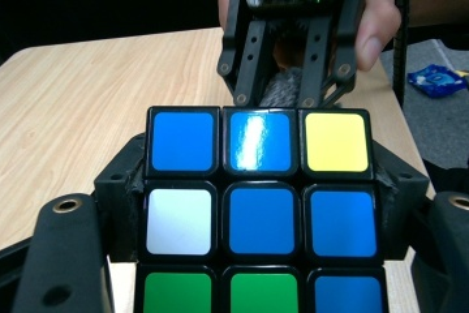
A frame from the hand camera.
If a point cloud filter discards everything nearer than a cutoff distance, which of the puzzle cube at <255, 211> or the small blue wrapper at <439, 78> could survive while the other is cut?
1: the small blue wrapper
2: the puzzle cube

1

Moving straight at a fixed speed, which of the puzzle cube at <255, 211> or the small blue wrapper at <439, 78> would take the camera more seconds to touch?
1: the puzzle cube
2: the small blue wrapper

2

The small blue wrapper at <439, 78> would end up on which side, left or right, if the picture were turned through 180°?
1: right
2: left

2

If this photo were printed mirror-reversed across a two-page spread, which page would the small blue wrapper at <439, 78> be on, right or left?
1: right
2: left

2

